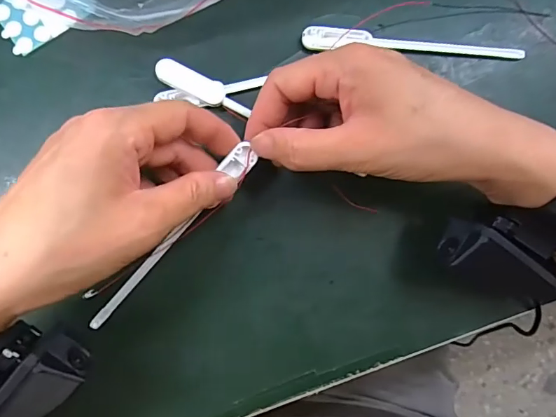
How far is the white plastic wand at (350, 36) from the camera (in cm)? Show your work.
Edge pixels: (300, 39), (524, 50)
Real size ≈ 14.6 cm
Size in the image = √((524 - 300)² + (50 - 39)²) = 224 px
Focal length ≈ 440 px
Distance from the camera = focal length · real size / size in the image = 440 · 14.6 / 224 = 28.7 cm
